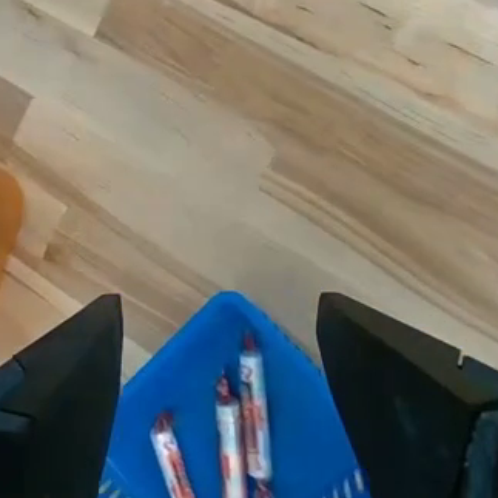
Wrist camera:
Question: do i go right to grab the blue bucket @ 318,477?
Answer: yes

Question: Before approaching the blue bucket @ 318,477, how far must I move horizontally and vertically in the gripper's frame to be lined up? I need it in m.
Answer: right by 0.056 / down by 0.142

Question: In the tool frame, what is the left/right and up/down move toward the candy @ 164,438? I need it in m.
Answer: left by 0.020 / down by 0.138

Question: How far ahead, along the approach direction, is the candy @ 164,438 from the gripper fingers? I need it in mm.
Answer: 110

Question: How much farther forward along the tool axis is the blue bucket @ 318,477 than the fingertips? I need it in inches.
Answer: 3.5

